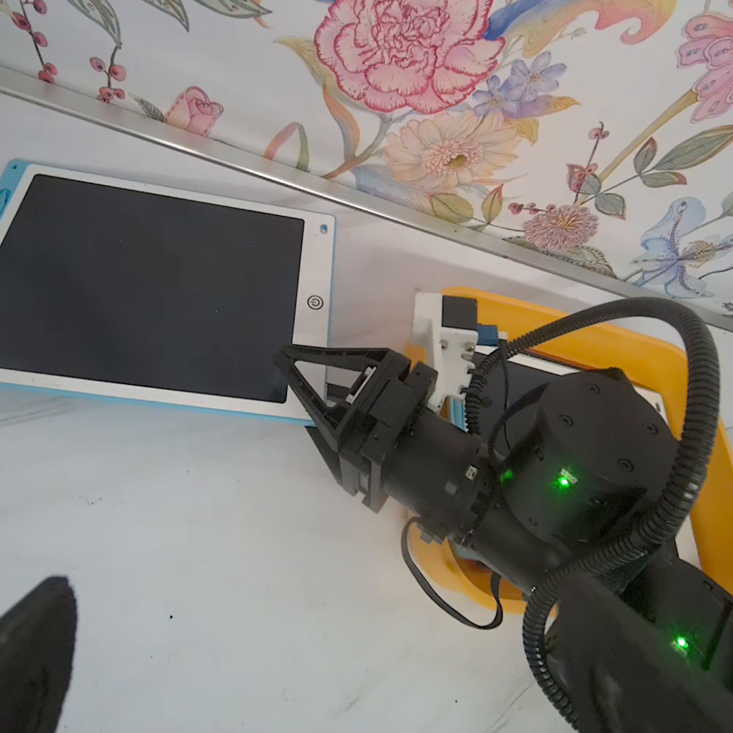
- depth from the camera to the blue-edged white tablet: 16 in
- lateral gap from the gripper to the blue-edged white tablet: Left 6 in
